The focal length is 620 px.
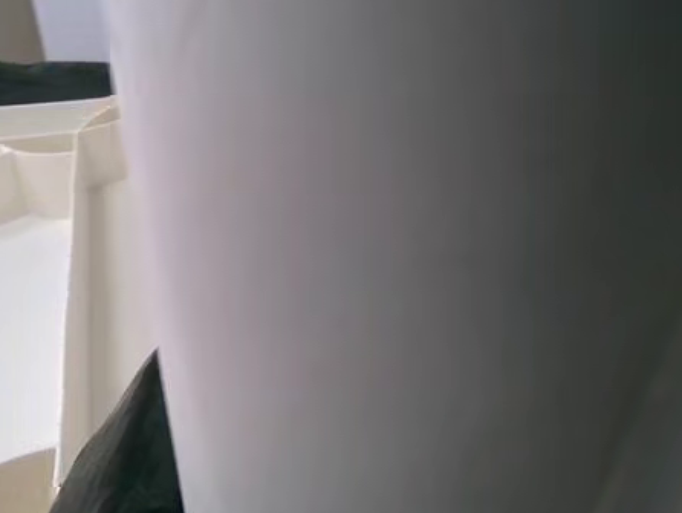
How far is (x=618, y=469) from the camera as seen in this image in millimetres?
58

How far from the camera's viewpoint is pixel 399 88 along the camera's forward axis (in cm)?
4.5

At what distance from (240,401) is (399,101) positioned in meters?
0.03

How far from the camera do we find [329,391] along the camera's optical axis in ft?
0.18

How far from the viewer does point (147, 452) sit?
0.06 meters

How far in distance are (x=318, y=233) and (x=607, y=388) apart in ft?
0.09

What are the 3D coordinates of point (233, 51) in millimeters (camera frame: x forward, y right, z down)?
(54, -10, -18)

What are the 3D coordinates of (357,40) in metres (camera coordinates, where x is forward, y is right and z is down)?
(0.046, 0.001, -0.016)

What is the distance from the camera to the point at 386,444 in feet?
0.18

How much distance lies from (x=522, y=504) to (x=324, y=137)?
3.8cm

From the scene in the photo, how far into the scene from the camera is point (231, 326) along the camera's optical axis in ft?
0.19

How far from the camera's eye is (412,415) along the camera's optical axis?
0.176 ft

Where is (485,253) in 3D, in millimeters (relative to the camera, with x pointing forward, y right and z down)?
(48, 11, 0)

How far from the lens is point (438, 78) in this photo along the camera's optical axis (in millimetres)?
44

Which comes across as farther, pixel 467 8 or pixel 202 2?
pixel 202 2

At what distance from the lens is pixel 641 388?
5.4 cm

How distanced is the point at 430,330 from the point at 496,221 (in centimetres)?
1.0
